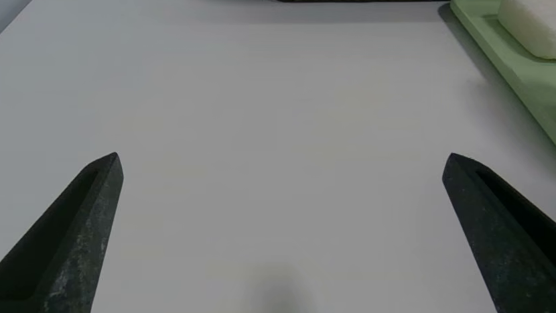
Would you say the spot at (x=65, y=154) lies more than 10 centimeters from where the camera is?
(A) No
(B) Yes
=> (B)
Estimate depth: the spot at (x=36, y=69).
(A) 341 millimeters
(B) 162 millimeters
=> (A)
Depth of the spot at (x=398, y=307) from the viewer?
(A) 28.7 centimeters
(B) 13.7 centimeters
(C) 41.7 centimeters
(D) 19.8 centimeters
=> (D)
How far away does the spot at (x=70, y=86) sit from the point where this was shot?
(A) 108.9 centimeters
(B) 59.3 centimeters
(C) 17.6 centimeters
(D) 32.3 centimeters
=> (D)
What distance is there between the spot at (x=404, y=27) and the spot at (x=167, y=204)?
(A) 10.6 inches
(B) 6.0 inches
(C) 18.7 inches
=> (A)
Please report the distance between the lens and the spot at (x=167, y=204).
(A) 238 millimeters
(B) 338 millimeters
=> (A)
